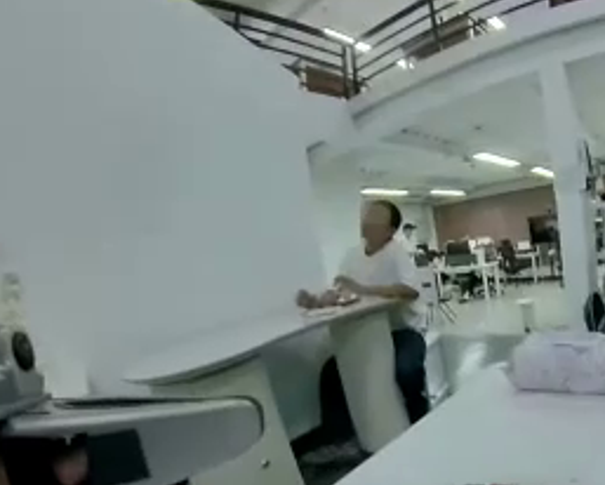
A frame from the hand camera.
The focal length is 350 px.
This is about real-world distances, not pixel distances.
What distance is there between pixel column 208, row 286 and pixel column 278, row 250? Answer in a sentence.
A straight line from pixel column 208, row 286 to pixel column 278, row 250 would be 0.42 m long.
Find the real distance, not the image one, between pixel column 293, row 295 and pixel column 417, row 88. Answer in a sentence.
The Euclidean distance from pixel column 293, row 295 to pixel column 417, row 88 measures 2.73 m.
Need depth of pixel column 601, row 62 from the camera. Answer in a sentence.
The estimated depth of pixel column 601, row 62 from the camera is 2.16 m.
Guess how far pixel column 208, row 286 is from the lens. Answer in a sentence.
The estimated depth of pixel column 208, row 286 from the camera is 1.73 m.
What's the depth of pixel column 278, row 250 in this frame? Answer in a sentence.
From the lens, pixel column 278, row 250 is about 1.98 m away.
What's the z-distance of pixel column 170, row 250 from the camera? Answer in a sentence.
In this image, the depth of pixel column 170, row 250 is roughly 1.67 m.
which one closer to camera, pixel column 293, row 295 or pixel column 318, row 446? Answer in a sentence.
Between pixel column 293, row 295 and pixel column 318, row 446, the one more in the foreground is pixel column 318, row 446.
